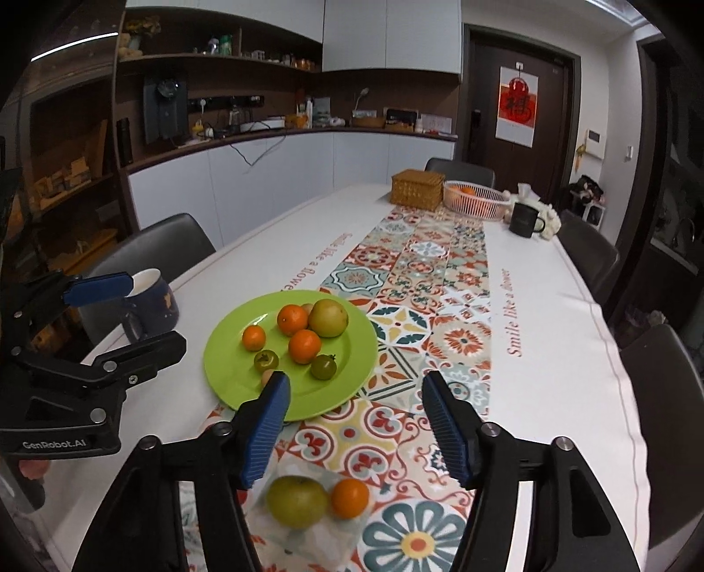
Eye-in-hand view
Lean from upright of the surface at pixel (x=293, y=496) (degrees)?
83
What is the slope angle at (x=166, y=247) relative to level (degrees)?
55
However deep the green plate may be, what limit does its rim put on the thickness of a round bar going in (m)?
0.193
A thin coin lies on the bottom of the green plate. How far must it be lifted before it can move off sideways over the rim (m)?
0.016
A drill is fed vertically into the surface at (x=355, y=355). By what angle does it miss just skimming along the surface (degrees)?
70
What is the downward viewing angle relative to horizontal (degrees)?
34
